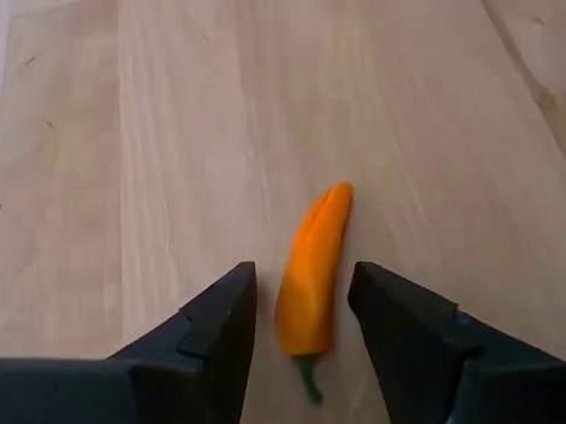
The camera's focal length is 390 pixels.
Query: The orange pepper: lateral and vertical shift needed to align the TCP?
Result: 0.0 cm to the right; 0.9 cm up.
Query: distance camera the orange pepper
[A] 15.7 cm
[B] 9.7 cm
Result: [B] 9.7 cm
